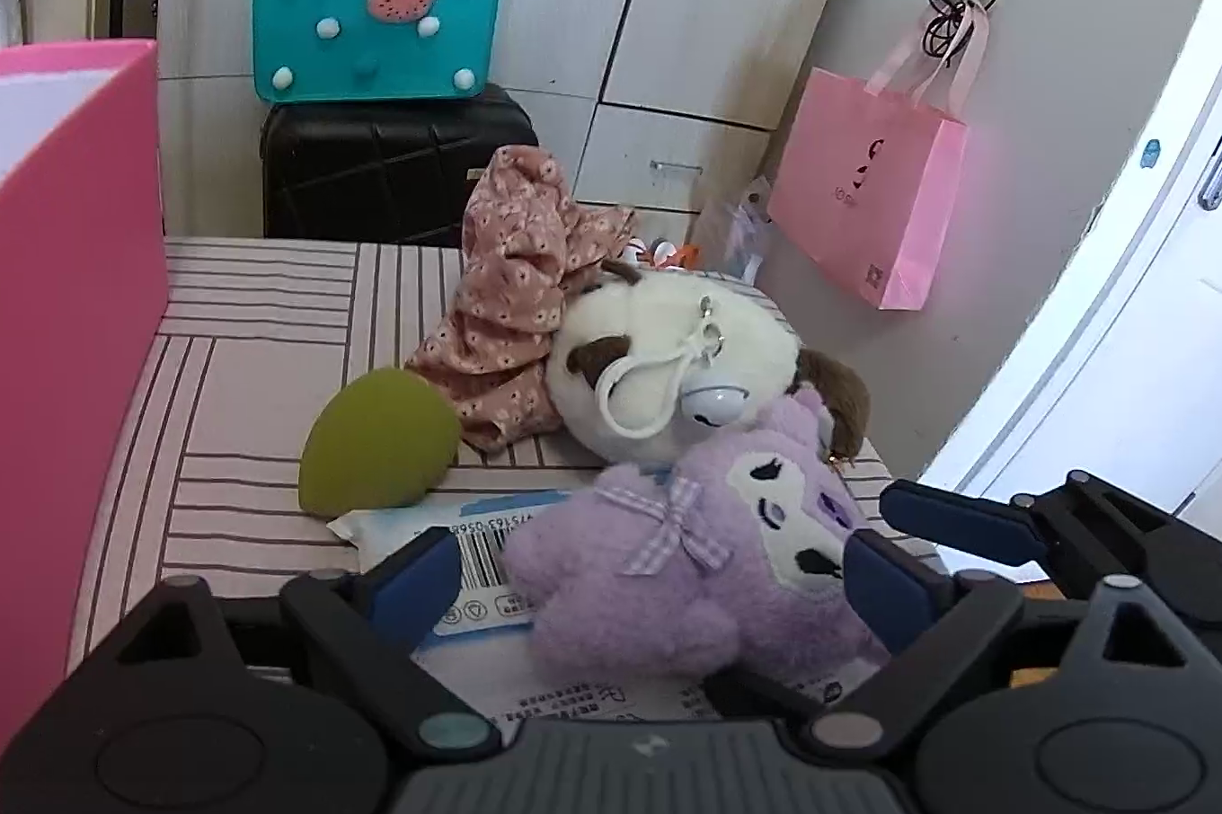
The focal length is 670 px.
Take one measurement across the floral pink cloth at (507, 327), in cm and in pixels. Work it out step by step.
Real size ~ 9.9 cm
Opposite edges: (463, 441), (565, 179)
Apparent size = sqrt((565 - 463)**2 + (441 - 179)**2) = 281 px
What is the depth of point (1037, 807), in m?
0.041
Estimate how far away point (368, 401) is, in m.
0.183
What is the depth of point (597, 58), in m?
0.958
